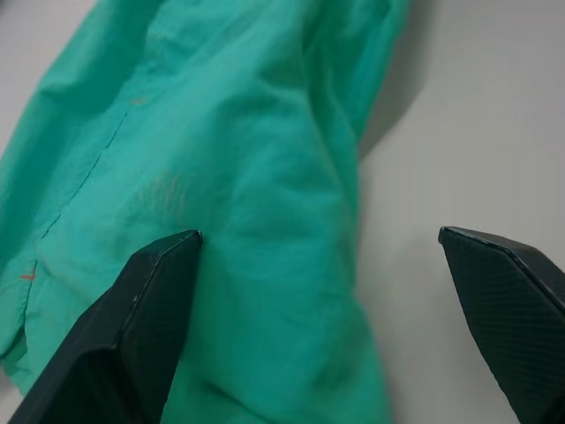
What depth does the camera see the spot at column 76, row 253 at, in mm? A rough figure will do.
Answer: 116
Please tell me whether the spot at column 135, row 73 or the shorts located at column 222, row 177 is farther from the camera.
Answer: spot at column 135, row 73
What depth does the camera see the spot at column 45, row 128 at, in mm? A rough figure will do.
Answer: 158
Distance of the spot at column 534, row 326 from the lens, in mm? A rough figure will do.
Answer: 65
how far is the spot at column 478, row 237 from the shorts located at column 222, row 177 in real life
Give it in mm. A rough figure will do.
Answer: 69
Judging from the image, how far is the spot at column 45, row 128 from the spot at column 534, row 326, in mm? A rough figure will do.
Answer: 192
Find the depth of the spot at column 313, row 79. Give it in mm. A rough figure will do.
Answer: 113
